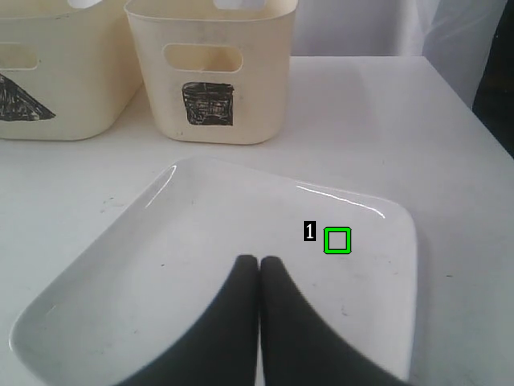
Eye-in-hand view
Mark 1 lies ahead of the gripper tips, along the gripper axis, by 0.201 meters.
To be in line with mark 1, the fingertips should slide 0.072 meters to the right.
